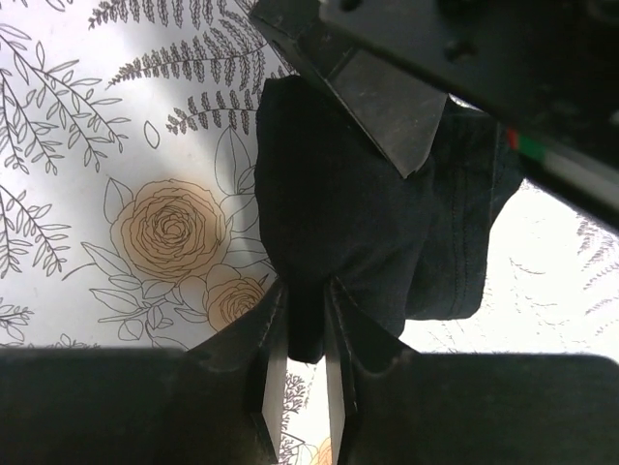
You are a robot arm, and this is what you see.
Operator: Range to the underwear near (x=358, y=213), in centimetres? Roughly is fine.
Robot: 13 centimetres.
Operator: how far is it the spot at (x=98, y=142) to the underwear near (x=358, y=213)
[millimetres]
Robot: 92 millimetres.
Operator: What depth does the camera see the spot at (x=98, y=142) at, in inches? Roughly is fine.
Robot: 5 inches.
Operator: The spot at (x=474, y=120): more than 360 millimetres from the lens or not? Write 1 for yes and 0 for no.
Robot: 0
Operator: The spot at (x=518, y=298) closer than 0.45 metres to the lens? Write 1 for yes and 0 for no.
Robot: 1
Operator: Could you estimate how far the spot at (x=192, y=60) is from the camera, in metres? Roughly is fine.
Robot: 0.13 metres.
